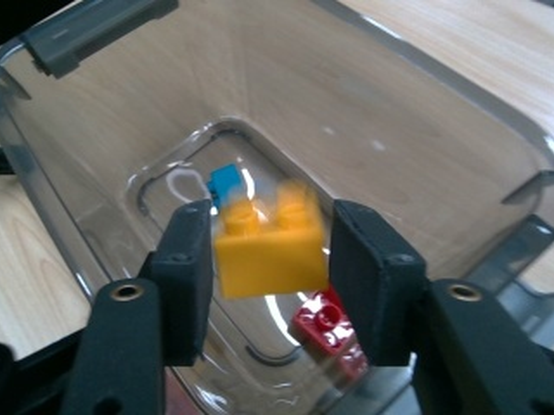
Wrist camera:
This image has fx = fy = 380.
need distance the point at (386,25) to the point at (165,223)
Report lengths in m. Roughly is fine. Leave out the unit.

0.28

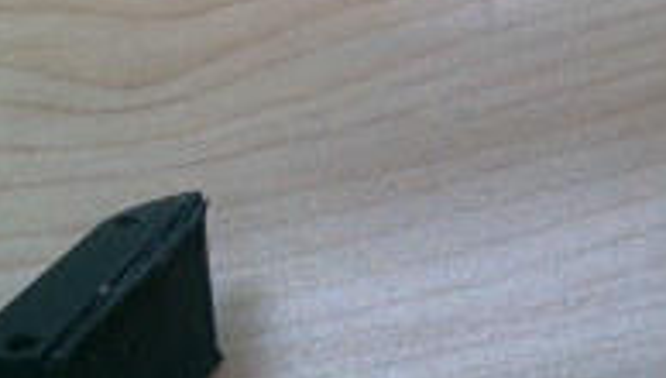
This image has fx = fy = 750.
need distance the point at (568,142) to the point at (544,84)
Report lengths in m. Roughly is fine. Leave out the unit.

0.01

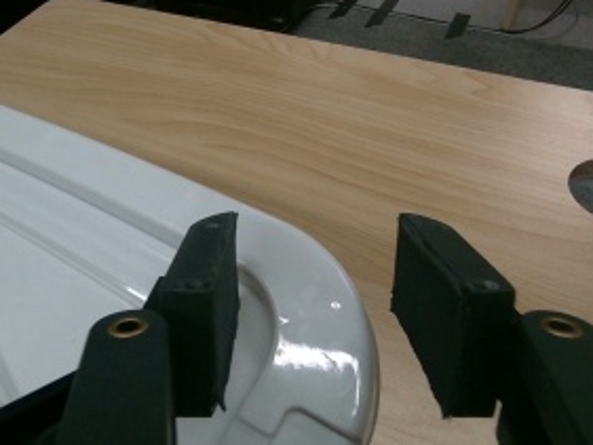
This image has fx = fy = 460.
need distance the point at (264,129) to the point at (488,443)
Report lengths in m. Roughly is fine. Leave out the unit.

0.23

